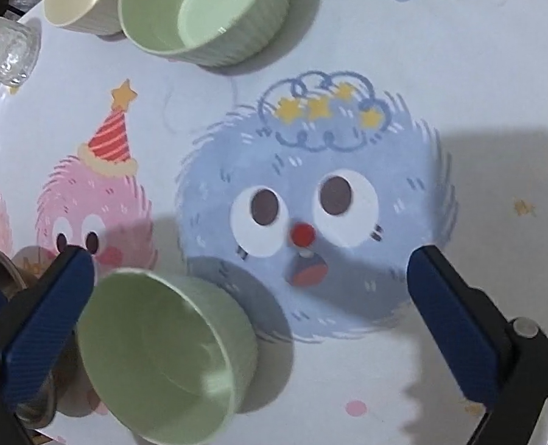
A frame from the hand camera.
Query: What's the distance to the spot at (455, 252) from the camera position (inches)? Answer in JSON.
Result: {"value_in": 7.7}
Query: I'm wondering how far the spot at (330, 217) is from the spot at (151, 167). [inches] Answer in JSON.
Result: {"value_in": 5.5}
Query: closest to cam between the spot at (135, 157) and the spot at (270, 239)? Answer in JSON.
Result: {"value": "spot at (270, 239)"}
